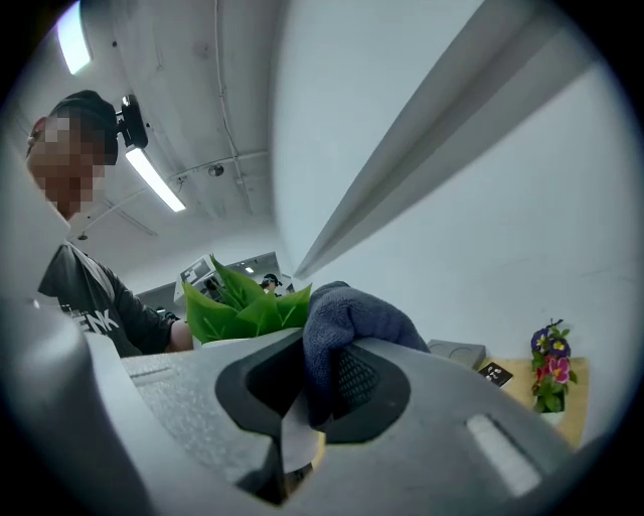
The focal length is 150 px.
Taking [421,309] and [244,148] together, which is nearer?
[421,309]

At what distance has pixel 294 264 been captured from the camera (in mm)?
2312

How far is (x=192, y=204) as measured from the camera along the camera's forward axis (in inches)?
88.78

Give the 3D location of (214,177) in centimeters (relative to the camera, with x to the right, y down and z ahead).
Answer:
(-161.7, -119.5, 194.8)

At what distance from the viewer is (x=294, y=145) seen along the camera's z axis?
0.896 meters

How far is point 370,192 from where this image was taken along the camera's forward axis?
2.072ft

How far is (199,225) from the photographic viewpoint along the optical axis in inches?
109.00

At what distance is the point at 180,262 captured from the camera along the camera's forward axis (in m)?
2.568

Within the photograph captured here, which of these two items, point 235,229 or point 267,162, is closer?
point 267,162

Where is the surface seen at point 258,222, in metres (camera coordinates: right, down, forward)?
(-1.340, -0.715, 3.197)

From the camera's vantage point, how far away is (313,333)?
7.7 cm

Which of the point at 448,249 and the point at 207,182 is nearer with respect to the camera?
the point at 448,249

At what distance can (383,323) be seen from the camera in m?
0.082

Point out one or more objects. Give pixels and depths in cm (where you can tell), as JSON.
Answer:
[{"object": "cloth", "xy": [352, 317], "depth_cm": 8.0}, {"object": "potted plant", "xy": [243, 307]}, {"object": "flowers", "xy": [547, 375]}]

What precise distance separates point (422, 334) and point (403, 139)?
0.783m

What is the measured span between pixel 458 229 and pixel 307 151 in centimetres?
80.2

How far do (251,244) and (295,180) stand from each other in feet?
7.815

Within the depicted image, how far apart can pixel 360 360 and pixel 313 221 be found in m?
0.969
